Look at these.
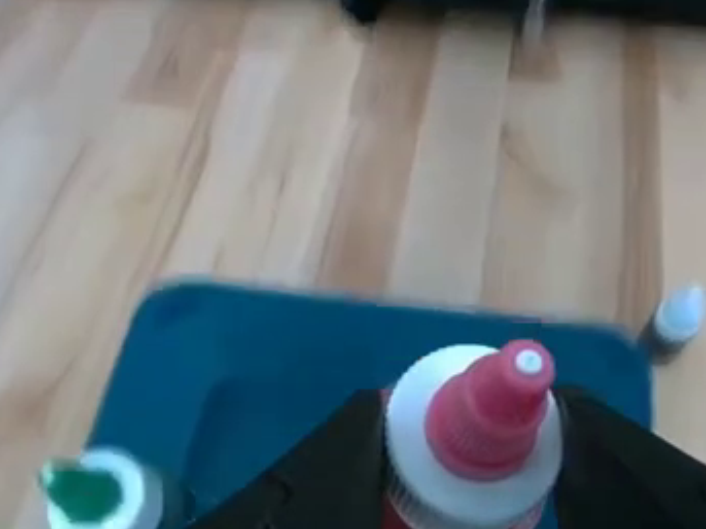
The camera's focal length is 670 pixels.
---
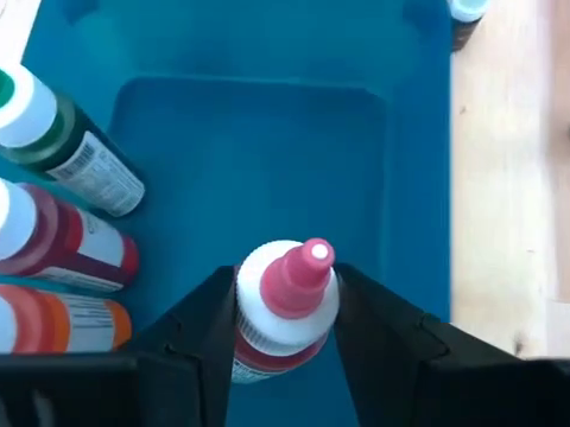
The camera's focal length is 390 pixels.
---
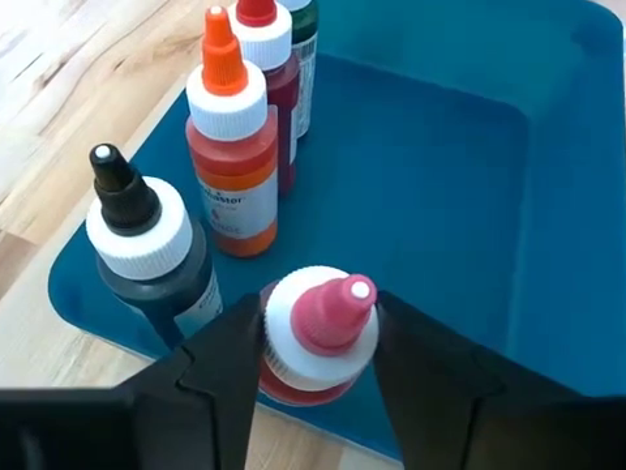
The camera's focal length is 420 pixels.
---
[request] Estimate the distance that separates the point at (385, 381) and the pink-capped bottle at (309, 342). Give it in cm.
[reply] approximately 1.9 centimetres
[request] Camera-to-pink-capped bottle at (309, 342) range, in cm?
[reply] approximately 9.1 centimetres
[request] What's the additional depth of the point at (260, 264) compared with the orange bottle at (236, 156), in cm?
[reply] approximately 6.7 centimetres
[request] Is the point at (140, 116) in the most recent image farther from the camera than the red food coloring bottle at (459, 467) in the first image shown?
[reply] yes
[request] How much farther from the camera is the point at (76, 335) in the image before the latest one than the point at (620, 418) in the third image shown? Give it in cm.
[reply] 10.5 centimetres
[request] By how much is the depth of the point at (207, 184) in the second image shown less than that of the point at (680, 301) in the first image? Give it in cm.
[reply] 4.2 centimetres
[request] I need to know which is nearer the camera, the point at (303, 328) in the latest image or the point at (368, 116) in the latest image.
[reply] the point at (303, 328) in the latest image
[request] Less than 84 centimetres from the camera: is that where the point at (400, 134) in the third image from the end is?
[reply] yes
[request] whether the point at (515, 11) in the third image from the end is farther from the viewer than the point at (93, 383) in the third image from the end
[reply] yes
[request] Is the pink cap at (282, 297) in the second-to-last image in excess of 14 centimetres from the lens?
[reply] no
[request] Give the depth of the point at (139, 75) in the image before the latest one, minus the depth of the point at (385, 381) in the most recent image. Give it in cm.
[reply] 14.5 centimetres
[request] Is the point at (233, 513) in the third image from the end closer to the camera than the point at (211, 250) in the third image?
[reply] yes
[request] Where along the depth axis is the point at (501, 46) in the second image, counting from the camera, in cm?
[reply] approximately 24.1 centimetres
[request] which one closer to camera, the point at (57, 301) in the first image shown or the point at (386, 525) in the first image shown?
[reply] the point at (386, 525) in the first image shown
